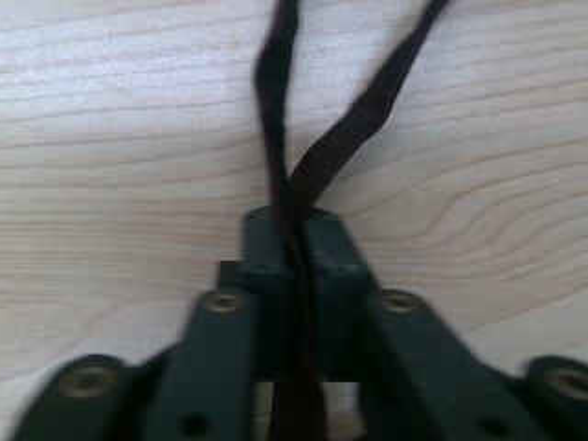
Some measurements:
camera-to-surface at column 260, row 135 distance	4.1 inches.
the surface at column 11, row 103 z distance from camera	3.8 inches.
range to the surface at column 158, row 149	4.0 inches.
farther from camera (the surface at column 434, row 329 vs the surface at column 140, row 199)	The surface at column 140, row 199.
the surface at column 221, row 340 depth (from camera)	2.4 inches.
